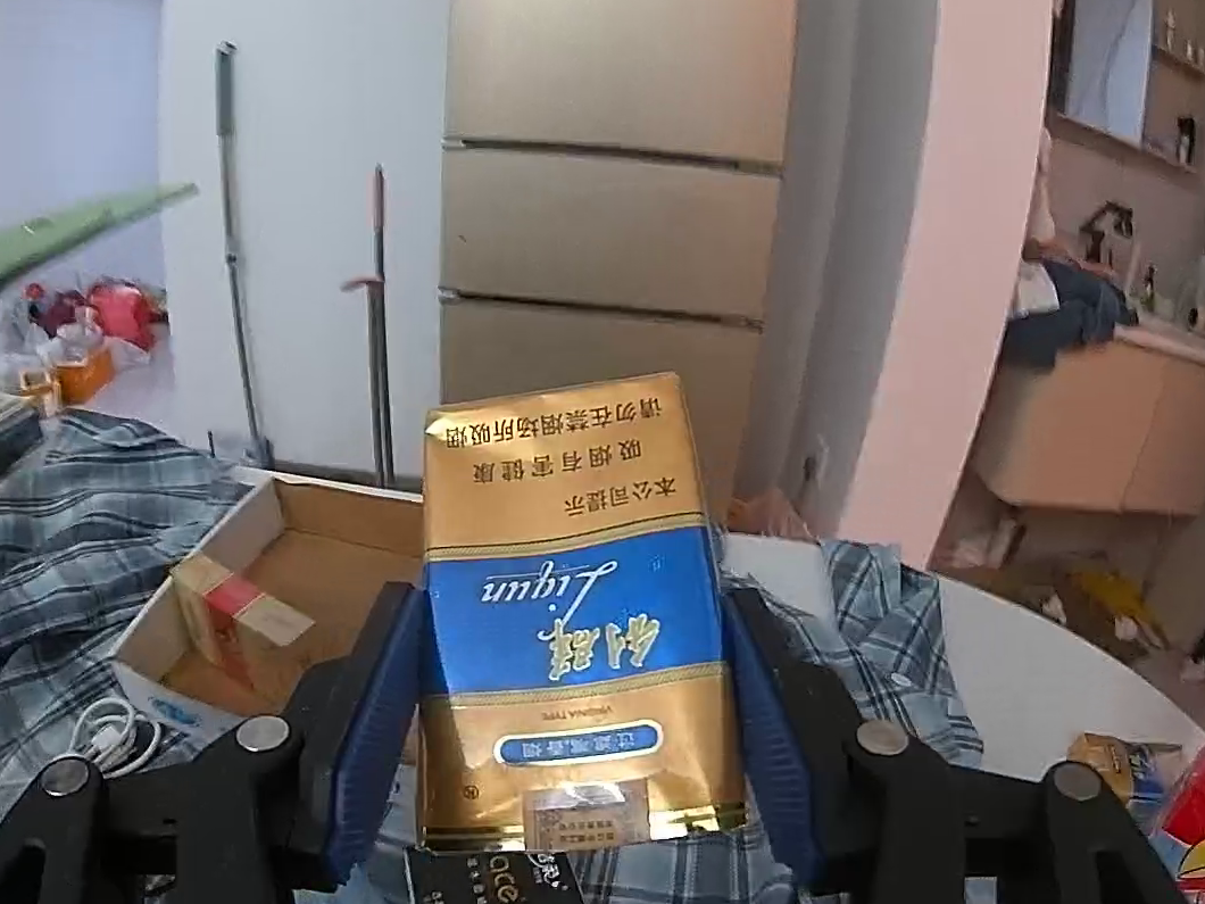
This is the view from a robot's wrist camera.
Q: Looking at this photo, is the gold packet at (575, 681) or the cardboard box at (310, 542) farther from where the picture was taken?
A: cardboard box
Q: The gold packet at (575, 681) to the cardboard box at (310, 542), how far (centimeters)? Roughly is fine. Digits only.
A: 37
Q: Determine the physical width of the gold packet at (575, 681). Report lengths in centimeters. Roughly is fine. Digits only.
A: 5
